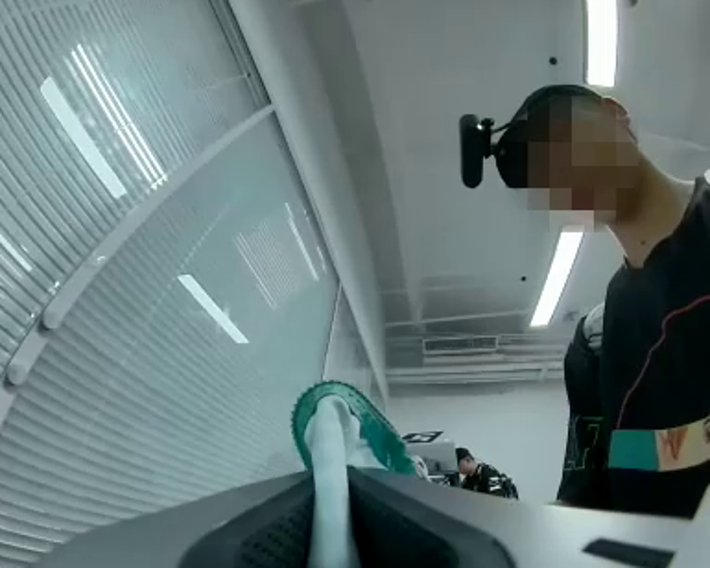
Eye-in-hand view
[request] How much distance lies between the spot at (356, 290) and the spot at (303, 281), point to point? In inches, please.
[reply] It comes to 36 in.
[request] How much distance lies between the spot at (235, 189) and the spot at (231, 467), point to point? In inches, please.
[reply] It comes to 33 in.
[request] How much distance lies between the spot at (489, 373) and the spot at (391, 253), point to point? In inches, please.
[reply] It comes to 75 in.
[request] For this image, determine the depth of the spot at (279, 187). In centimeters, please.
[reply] Around 114 cm.
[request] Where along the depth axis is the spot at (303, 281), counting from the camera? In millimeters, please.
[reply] Approximately 1274 mm.
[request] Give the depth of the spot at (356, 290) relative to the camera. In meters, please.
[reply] Close to 2.16 m.
